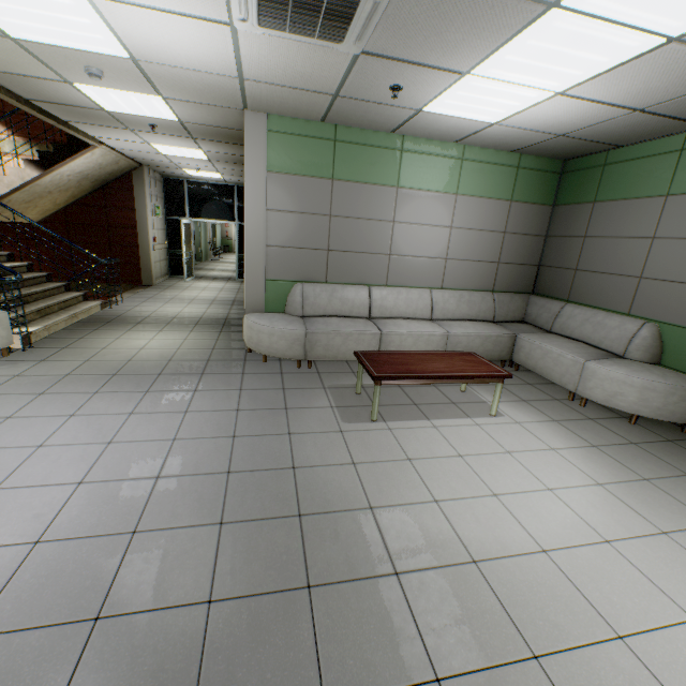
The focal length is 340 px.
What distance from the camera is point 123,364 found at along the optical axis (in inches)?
176

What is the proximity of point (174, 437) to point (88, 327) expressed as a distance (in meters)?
4.20

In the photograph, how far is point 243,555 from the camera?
6.51ft

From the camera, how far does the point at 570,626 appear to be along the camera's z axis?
5.74 feet

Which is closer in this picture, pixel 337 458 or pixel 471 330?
pixel 337 458

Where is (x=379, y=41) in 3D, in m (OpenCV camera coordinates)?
(0.29, -2.36, 2.68)

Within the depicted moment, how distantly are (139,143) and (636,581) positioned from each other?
30.3 ft

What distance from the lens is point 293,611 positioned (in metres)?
1.71

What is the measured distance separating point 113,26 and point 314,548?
422cm

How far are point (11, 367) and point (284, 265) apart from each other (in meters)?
3.61

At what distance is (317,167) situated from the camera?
4879 mm

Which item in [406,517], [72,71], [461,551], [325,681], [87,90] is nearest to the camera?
[325,681]

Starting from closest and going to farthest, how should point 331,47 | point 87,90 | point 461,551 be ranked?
point 461,551 → point 331,47 → point 87,90

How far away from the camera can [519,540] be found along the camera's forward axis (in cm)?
224

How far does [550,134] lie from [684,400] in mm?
3555

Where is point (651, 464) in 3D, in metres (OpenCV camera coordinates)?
(2.89, 1.14, 3.21)

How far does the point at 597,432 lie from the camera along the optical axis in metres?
3.73

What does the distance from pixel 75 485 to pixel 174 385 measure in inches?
66.6

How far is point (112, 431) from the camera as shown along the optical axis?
3051 millimetres

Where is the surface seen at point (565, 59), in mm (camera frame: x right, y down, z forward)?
(1768, -2254, 2727)

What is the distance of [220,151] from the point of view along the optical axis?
7000mm

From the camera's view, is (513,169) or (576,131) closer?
(576,131)

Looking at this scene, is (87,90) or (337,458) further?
(87,90)
